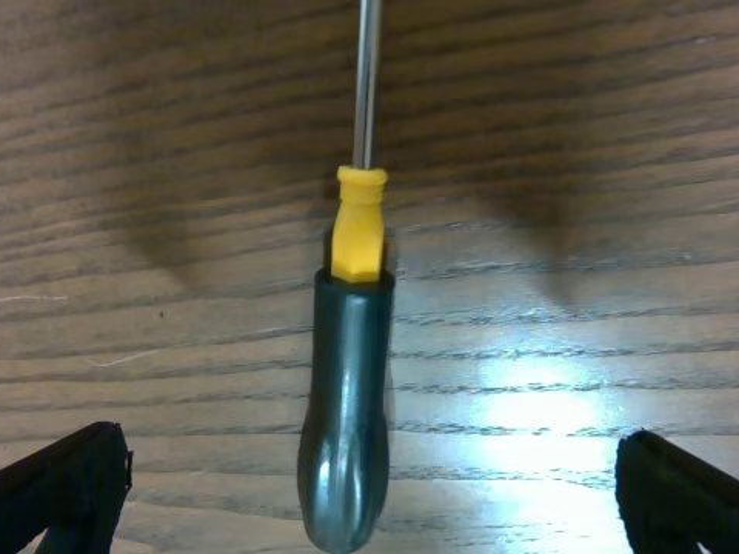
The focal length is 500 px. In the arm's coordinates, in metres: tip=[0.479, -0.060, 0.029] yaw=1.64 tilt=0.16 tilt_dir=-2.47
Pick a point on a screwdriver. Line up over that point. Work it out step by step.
Screwdriver: at (342, 471)
Going straight down, the gripper lands at: (379, 392)
Gap right in the picture ≈ -0.008 m
Gap up in the picture ≈ -0.020 m
Picture right, in the arm's axes = (cos(yaw), sin(yaw)) = (cos(1.64), sin(1.64)) = (-0.069, 0.998)
Picture up, in the arm's axes = (-sin(yaw), cos(yaw)) = (-0.998, -0.069)
Move = gap right * picture right + gap up * picture up = -0.008 * (-0.069, 0.998) + (-0.020) * (-0.998, -0.069) = (0.021, -0.007) m
Goal = tip + move = (0.479, -0.060) + (0.021, -0.007) = (0.500, -0.067) m
Distance to move = sqrt(0.021^2 + (-0.007)^2) = 0.022 m
Already lined up (within 0.02 m)? 0.022 >= 0.02, so no
